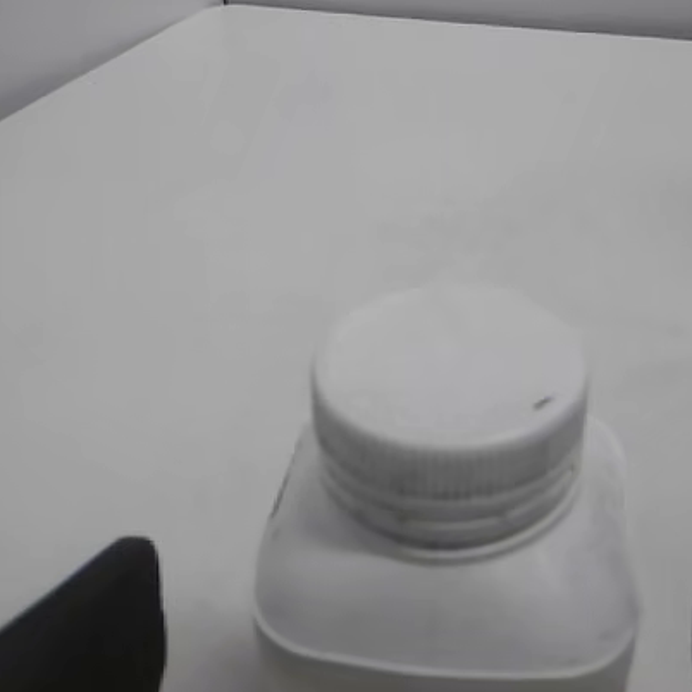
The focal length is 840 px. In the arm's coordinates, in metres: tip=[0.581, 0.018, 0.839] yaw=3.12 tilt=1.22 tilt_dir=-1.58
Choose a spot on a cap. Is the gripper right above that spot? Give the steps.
Cap: pixel (446, 407)
Where the gripper would land: (430, 597)
Offset right in the image ≈ 0.003 m
Offset up in the image ≈ 0.012 m
Image right, in the arm's axes = (cos(yaw), sin(yaw)) = (cos(3.12), sin(3.12)) = (-1.000, 0.022)
Image up, in the arm's axes = (-sin(yaw), cos(yaw)) = (-0.022, -1.000)
Move = offset right · image right + offset up · image up = 0.003 · (-1.000, 0.022) + 0.012 · (-0.022, -1.000) = (-0.003, -0.012) m
Target = tip + move = (0.581, 0.018) + (-0.003, -0.012) = (0.578, 0.006) m
Distance to move = √((-0.003)² + (-0.012)²) = 0.012 m
Lined up (within 0.02 m)? 0.012 < 0.02, so yes
